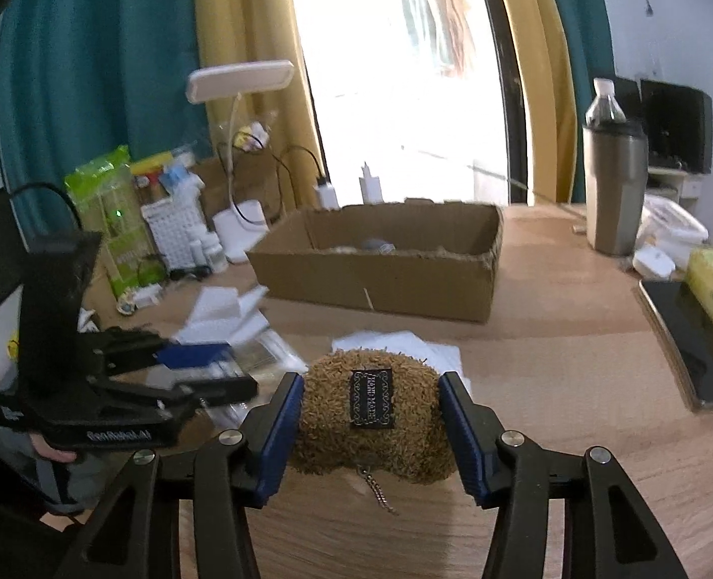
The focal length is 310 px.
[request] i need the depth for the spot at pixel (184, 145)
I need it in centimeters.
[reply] Approximately 61.9 cm.
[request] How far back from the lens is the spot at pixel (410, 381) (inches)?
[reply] Approximately 4.5 in.
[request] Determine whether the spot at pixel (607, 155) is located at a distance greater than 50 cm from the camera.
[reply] No.
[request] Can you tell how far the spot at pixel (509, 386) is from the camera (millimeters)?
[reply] Approximately 189 mm.
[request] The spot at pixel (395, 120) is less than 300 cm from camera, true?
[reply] Yes.
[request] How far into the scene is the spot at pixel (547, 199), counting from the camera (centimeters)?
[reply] Approximately 86.5 cm.
